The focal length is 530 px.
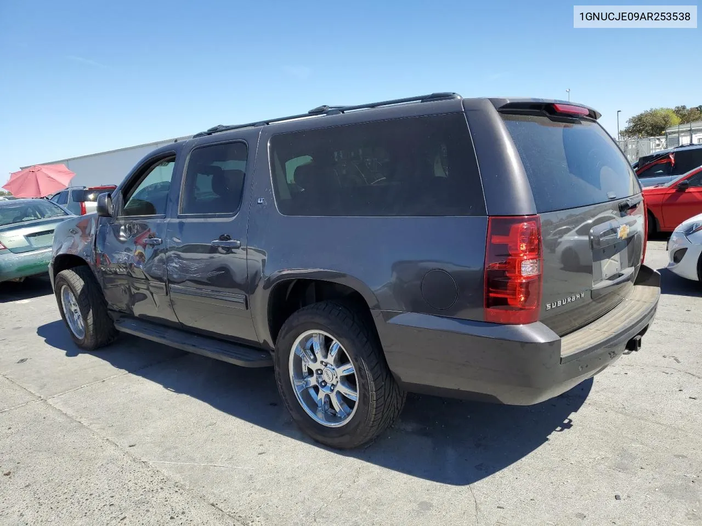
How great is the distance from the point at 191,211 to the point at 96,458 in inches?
70.0

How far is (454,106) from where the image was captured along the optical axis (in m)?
2.72

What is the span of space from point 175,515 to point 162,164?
2824mm

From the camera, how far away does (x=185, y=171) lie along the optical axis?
4.11 meters

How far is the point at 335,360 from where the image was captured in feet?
10.4

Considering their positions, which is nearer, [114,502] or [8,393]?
[114,502]

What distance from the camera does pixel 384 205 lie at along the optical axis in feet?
9.39

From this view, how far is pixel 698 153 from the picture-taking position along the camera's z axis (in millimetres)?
11648

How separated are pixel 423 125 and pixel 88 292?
3839mm

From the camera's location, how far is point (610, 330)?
2.91m

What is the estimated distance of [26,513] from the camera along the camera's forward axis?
2.77m

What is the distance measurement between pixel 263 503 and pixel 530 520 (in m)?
1.30

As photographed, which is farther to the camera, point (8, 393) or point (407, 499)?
point (8, 393)

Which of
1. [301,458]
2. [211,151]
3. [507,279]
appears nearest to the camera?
[507,279]

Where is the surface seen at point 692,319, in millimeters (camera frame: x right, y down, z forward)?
(3361, 553, 5258)

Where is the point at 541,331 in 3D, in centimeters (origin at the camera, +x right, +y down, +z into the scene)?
(88, 32, 248)

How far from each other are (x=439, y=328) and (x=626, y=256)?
1.44 meters

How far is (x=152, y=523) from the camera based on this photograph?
8.57 ft

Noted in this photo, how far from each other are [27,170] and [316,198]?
73.1 feet

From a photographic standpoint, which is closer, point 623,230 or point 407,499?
point 407,499

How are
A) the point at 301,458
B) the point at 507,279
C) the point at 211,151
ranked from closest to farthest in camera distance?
the point at 507,279 → the point at 301,458 → the point at 211,151

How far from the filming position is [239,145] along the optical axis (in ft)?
12.2

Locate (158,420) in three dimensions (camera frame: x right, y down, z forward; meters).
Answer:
(-1.34, 1.10, 3.73)
